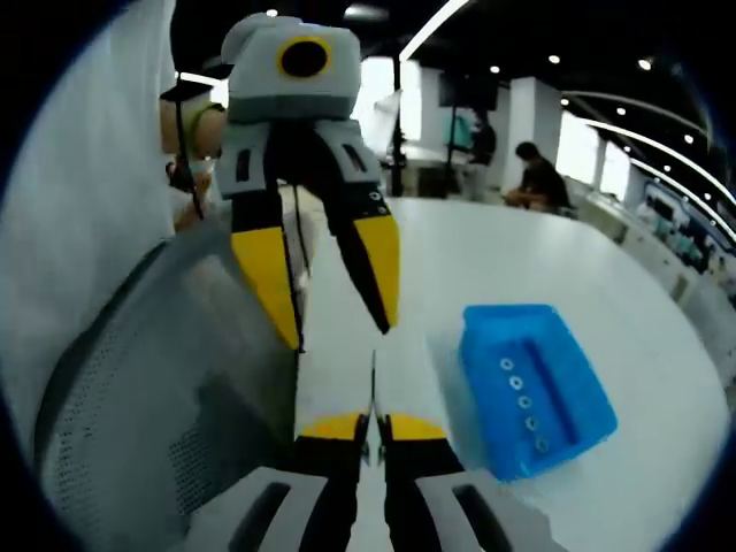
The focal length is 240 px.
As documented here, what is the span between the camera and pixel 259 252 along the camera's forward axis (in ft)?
0.265

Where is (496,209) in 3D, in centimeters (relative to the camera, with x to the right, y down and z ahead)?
(41.5, -27.9, 70.6)

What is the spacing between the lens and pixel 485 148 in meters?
1.882

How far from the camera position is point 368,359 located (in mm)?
244

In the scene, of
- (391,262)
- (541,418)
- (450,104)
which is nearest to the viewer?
(391,262)

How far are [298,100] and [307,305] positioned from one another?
0.248 m

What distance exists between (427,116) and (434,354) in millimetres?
4385

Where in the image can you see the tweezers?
(373, 384)

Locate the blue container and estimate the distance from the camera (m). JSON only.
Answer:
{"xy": [564, 380], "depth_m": 0.189}

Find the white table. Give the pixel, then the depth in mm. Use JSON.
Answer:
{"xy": [460, 254], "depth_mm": 432}

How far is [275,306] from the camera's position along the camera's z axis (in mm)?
79

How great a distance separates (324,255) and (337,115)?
30.3 cm

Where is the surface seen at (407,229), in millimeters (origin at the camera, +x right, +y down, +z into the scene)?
(78, -139, 515)

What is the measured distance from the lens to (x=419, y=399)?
20.7 centimetres

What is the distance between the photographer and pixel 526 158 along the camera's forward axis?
1.578 m

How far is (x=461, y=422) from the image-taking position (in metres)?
0.186

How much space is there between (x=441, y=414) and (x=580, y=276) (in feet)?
1.557

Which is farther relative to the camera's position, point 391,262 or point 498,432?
point 498,432

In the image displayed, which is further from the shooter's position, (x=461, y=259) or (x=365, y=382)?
(x=461, y=259)

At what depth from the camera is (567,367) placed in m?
0.188
